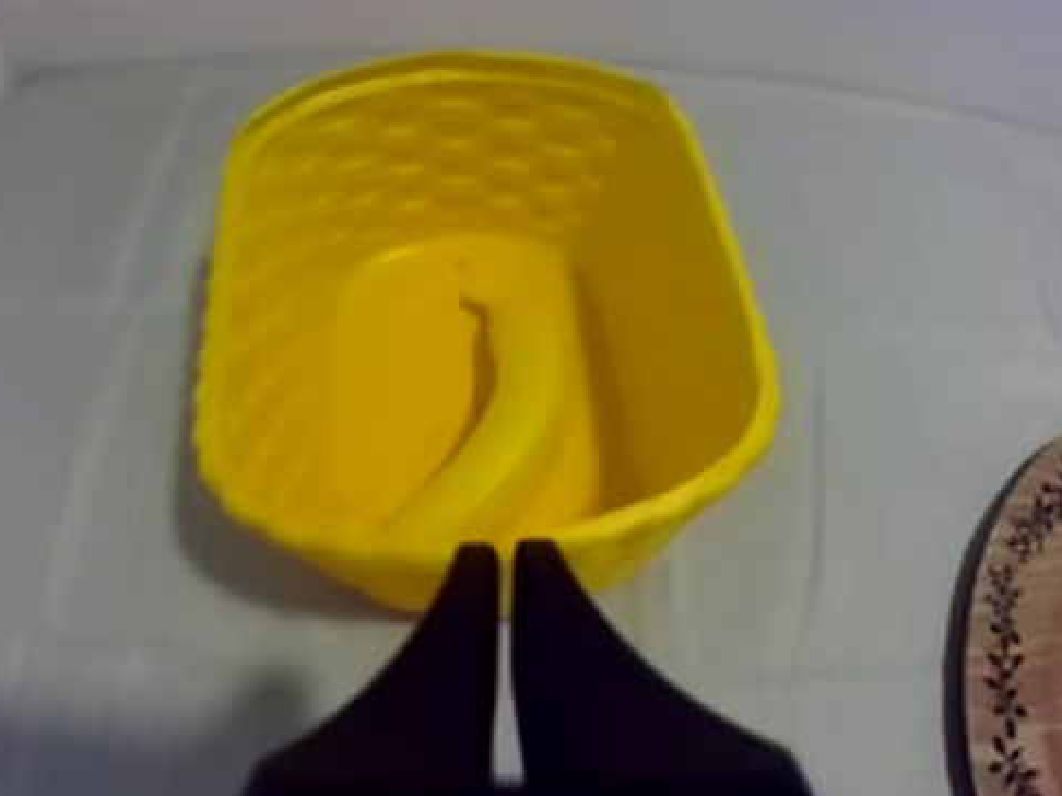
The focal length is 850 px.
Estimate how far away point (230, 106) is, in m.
0.517
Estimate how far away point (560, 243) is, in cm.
42.5
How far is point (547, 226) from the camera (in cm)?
42.1
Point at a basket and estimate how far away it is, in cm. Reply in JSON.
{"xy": [486, 357], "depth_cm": 40.4}
